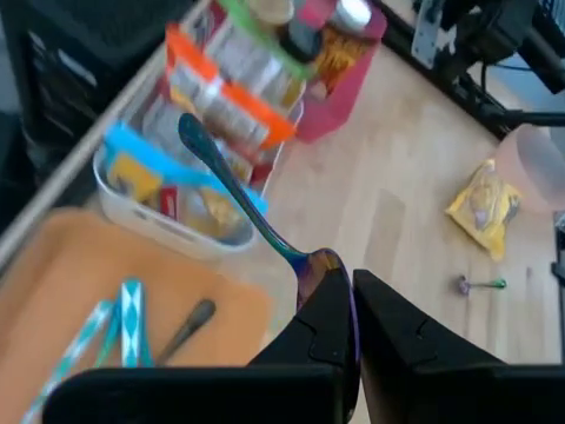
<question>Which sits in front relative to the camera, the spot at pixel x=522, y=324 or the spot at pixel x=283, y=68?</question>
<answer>The spot at pixel x=283, y=68.</answer>
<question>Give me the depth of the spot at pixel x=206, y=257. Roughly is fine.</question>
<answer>377 millimetres.</answer>
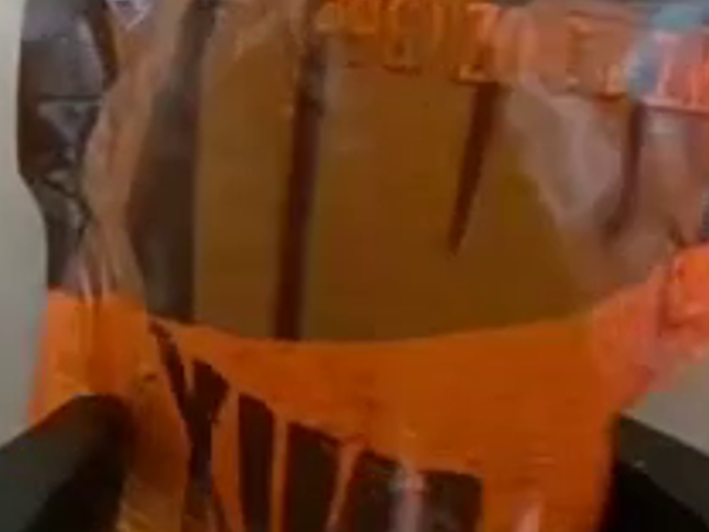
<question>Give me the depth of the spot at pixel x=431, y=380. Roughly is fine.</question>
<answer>80 millimetres.</answer>
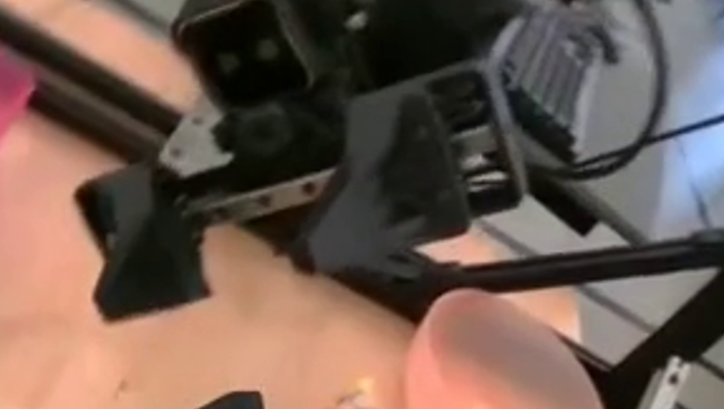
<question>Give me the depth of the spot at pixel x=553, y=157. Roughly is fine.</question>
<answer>915 millimetres.</answer>
